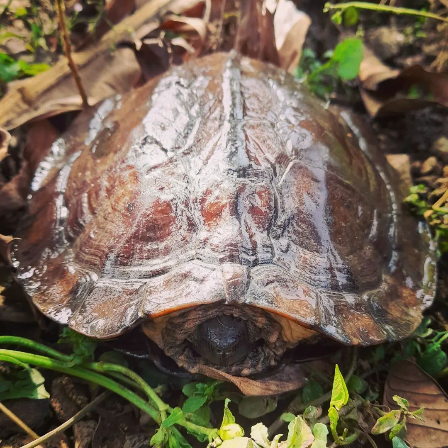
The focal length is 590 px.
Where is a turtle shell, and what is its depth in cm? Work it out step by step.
Position in the image: (222, 209)
Endpoints: (34, 194), (426, 228)
Apparent size = √((426 − 34)² + (228 − 194)²) = 393 px
Real size ≈ 13.0 cm
Depth = focal length × real size / apparent size = 590 × 13.0 / 393 = 19.5 cm
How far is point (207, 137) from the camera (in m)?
0.197
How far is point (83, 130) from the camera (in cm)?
24.2
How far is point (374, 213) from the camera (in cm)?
21.3
